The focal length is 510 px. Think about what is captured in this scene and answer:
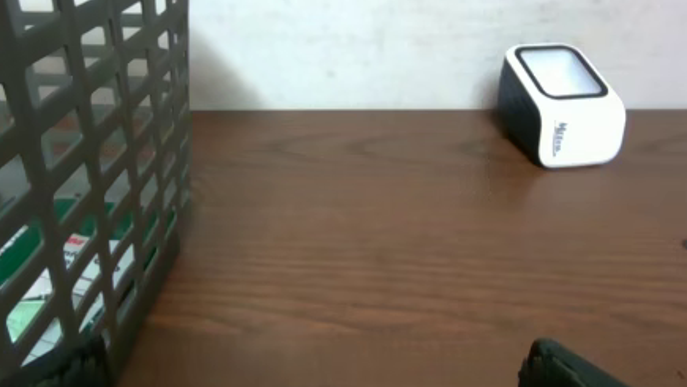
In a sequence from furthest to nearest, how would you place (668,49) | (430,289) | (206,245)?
(668,49) → (206,245) → (430,289)

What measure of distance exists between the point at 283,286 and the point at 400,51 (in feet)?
1.11

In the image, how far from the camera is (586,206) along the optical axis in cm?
45.2

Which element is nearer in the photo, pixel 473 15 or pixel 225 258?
pixel 225 258

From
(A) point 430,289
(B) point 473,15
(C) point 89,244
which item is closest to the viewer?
(C) point 89,244

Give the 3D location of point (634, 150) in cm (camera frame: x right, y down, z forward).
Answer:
(29.9, -4.4, 54.5)

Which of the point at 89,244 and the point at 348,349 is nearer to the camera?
the point at 89,244

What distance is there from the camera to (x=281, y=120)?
1.915 feet

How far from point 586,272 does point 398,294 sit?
14.0 centimetres

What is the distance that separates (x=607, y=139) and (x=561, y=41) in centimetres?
15.0

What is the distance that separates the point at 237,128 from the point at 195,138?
0.05m

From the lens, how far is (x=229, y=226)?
410 millimetres

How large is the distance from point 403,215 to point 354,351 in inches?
5.89

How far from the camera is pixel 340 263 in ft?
1.24

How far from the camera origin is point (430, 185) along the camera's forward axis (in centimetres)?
47.4

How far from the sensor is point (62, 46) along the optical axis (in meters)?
0.17

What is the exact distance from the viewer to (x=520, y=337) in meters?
0.33

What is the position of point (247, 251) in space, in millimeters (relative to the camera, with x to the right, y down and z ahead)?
(-73, 44, 385)

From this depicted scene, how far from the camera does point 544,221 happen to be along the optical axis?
43.1 centimetres

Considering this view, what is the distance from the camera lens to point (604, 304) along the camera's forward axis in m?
0.35

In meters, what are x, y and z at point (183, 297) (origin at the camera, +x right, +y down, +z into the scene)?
(-0.108, 0.070, 0.340)

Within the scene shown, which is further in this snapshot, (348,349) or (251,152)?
(251,152)

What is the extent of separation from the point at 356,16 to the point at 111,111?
1.270 ft
